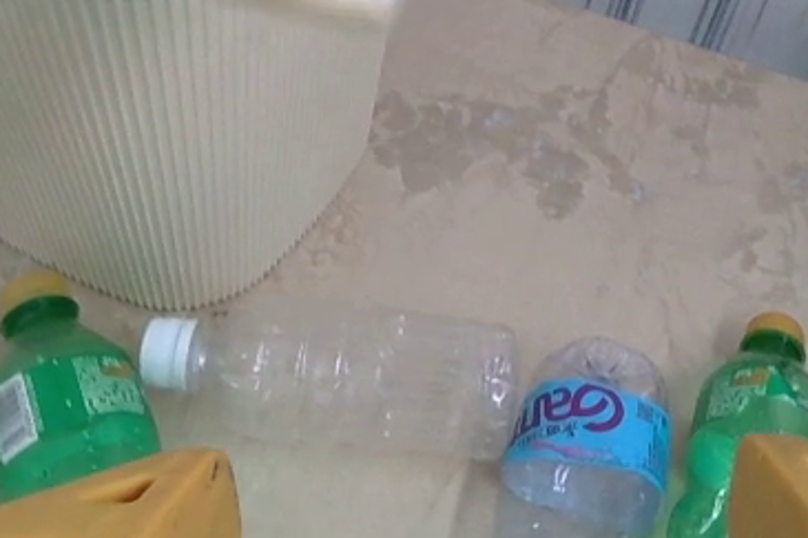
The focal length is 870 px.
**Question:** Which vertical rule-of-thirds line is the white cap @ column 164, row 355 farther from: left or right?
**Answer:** Right

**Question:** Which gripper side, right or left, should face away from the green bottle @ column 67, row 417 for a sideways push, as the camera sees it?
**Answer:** Right

